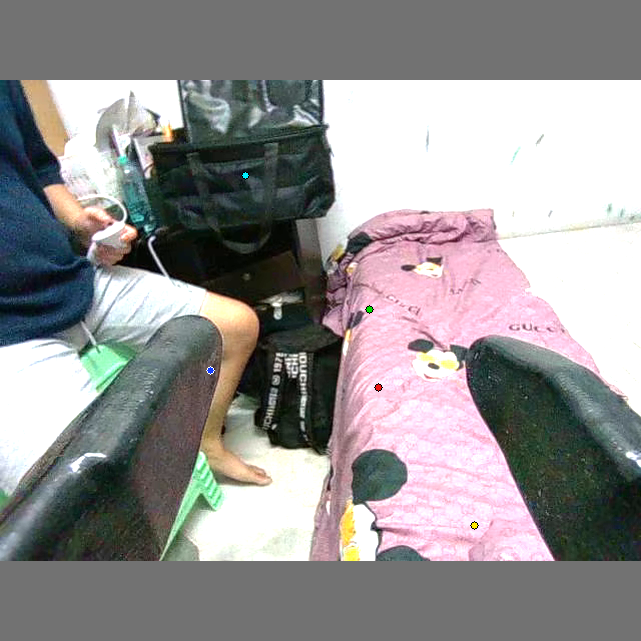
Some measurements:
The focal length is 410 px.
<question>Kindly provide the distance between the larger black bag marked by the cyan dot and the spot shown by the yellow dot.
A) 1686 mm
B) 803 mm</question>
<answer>B)</answer>
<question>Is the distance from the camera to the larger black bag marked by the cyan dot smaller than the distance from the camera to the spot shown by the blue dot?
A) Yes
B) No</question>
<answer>B)</answer>
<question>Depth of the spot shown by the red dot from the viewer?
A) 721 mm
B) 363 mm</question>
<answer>A)</answer>
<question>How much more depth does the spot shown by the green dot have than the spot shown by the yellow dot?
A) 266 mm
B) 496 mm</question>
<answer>B)</answer>
